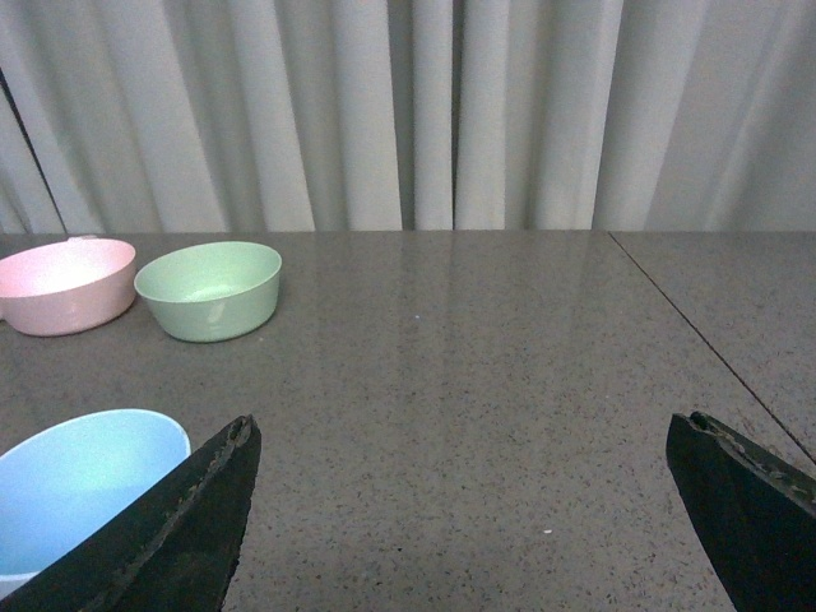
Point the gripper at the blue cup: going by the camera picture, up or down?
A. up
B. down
B. down
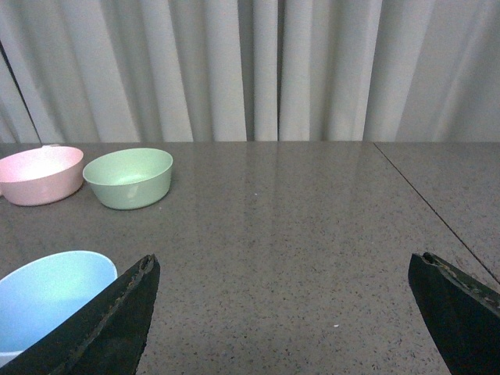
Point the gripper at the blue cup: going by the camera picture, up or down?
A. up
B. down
B. down
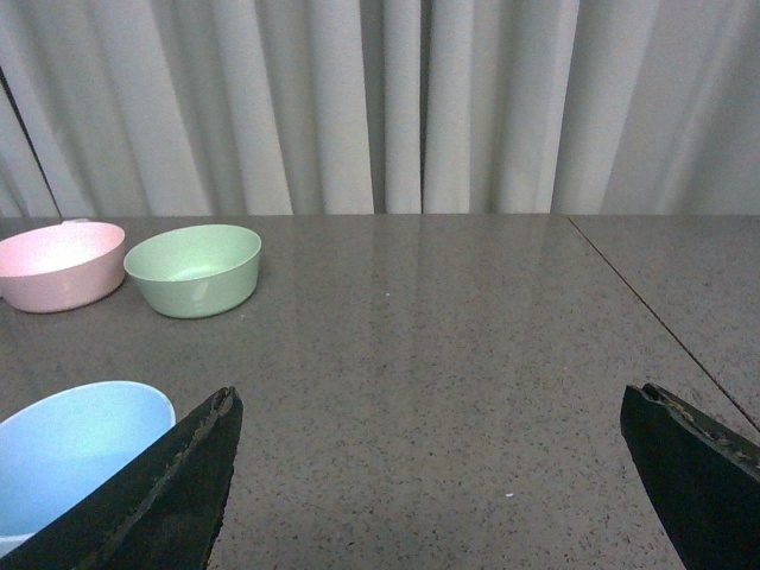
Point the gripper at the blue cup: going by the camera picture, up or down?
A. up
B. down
B. down
